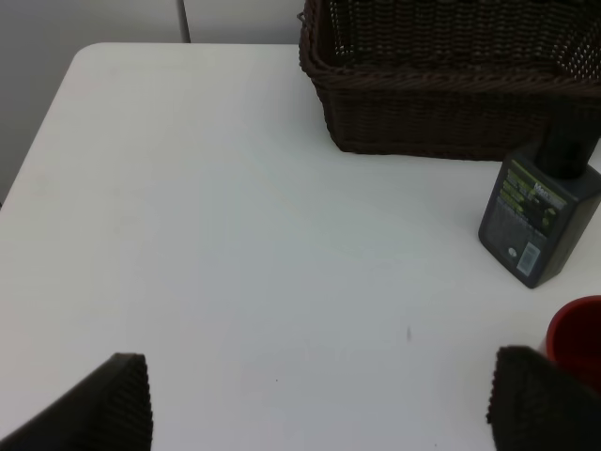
If the items were numbered upward starting from the bottom of the picture, which of the red round cup at (573, 347) or the bottle at (546, 197) gets the larger number?
Answer: the bottle
Should a person facing the camera turn left to look at the red round cup at (573, 347)?
Answer: yes
If y grows downward from the top of the photo, does the red round cup at (573, 347) have a bigger y than the bottle at (546, 197)?
Answer: yes
